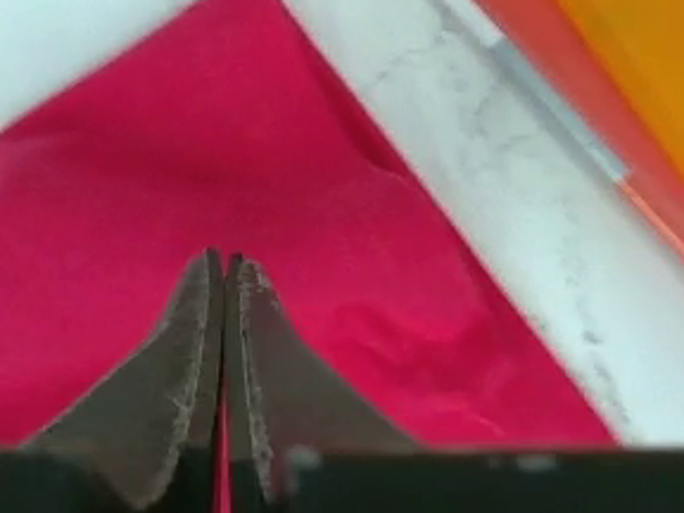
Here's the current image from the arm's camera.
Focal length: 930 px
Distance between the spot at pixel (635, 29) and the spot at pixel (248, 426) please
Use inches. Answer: A string stretched from the spot at pixel (635, 29) to the spot at pixel (248, 426) would measure 6.4 inches.
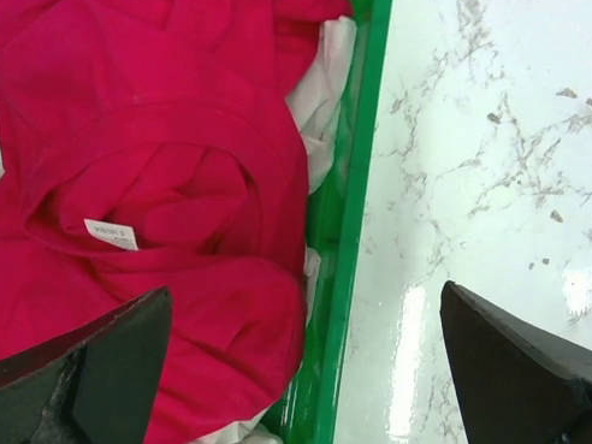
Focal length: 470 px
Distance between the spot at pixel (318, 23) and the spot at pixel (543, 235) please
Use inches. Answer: A string stretched from the spot at pixel (318, 23) to the spot at pixel (543, 235) would measure 8.5 inches.
